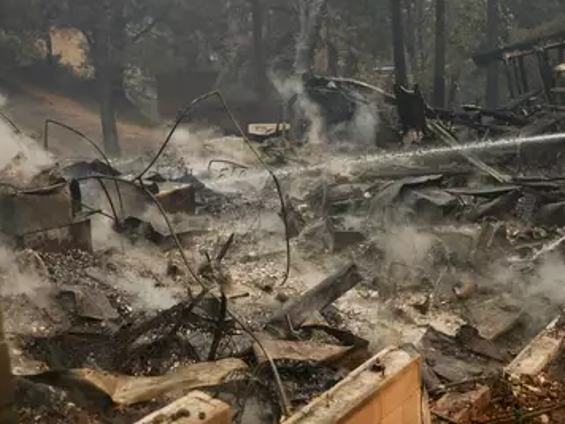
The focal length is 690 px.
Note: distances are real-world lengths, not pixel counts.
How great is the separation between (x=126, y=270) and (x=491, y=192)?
639cm

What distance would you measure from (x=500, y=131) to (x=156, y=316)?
35.3 feet

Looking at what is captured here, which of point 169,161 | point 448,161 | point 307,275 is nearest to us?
point 307,275

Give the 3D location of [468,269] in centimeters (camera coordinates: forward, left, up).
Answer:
(959, -257, -78)

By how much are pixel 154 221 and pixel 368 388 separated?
7.26 meters

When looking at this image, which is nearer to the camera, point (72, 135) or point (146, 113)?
point (72, 135)

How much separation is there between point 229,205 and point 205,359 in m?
7.14

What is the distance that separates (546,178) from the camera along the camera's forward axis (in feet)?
39.5

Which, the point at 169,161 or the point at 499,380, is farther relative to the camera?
the point at 169,161

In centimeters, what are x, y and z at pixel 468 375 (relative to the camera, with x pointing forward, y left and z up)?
(649, -173, -152)

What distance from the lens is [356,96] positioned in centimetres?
1709

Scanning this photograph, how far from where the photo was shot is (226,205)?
43.6 ft

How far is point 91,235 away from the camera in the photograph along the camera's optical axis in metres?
8.87

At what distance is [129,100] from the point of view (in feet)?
121

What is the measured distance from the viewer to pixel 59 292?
707 centimetres

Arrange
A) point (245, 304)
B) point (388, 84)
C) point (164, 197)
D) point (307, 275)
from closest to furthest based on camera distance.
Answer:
point (245, 304) → point (307, 275) → point (164, 197) → point (388, 84)

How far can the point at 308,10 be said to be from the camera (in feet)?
95.8

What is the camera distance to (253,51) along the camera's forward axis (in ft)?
114

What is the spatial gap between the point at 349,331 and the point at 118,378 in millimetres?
2928

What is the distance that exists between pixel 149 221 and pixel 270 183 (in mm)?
4109

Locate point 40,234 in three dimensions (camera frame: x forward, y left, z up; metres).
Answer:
(8.03, 2.83, -0.26)

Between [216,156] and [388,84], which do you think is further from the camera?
[388,84]

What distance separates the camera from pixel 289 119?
2054 cm
